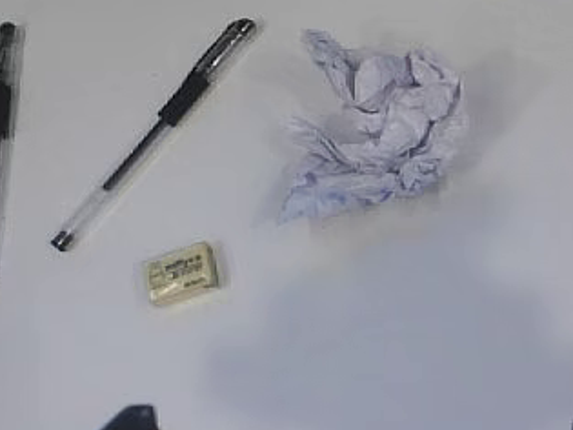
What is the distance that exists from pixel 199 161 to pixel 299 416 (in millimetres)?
140

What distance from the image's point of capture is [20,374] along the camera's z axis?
44.3 centimetres

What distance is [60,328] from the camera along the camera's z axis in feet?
1.46

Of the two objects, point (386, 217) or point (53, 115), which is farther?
point (53, 115)

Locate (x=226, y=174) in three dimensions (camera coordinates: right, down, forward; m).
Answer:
(-0.029, -0.020, 0.446)

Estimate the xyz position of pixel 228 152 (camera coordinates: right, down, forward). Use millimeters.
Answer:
(-29, -31, 450)

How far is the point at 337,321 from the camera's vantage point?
0.40m

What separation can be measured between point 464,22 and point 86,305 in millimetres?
230

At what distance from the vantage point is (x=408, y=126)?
39.8cm

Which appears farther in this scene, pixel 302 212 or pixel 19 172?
pixel 19 172

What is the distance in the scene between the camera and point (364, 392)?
38.6 cm

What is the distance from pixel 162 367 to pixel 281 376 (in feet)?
0.19

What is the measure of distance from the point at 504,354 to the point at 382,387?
2.15 inches

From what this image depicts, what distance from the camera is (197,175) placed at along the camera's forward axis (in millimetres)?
451

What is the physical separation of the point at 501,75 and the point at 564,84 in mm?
30

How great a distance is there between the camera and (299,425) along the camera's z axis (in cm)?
39.1

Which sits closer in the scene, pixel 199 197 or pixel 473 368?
pixel 473 368

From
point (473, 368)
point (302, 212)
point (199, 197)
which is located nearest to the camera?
point (473, 368)

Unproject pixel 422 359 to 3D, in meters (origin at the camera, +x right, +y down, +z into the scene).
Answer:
(0.059, 0.063, 0.383)

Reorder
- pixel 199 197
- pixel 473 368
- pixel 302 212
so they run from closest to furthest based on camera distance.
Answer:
pixel 473 368 < pixel 302 212 < pixel 199 197

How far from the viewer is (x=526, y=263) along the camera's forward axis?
1.256 ft

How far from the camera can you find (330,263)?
0.41 m

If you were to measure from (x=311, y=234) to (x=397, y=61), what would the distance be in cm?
8.9
